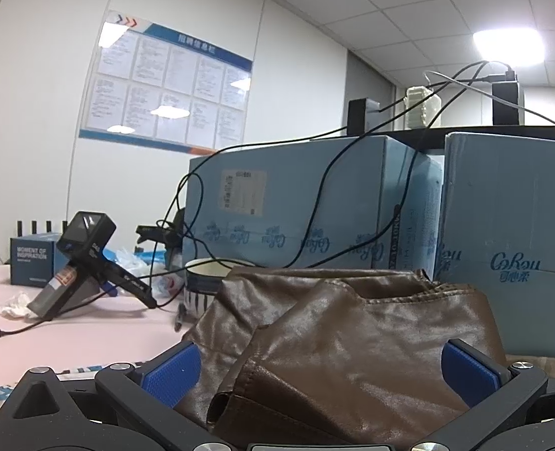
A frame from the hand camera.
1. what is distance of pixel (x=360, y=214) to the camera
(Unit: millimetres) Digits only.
444
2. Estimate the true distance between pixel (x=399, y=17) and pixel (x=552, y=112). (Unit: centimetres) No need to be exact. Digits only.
195
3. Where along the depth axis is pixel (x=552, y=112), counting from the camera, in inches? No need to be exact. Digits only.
117
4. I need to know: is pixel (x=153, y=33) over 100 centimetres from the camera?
Yes.
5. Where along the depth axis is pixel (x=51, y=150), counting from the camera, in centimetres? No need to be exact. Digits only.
166
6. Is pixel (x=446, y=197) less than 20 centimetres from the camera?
No.
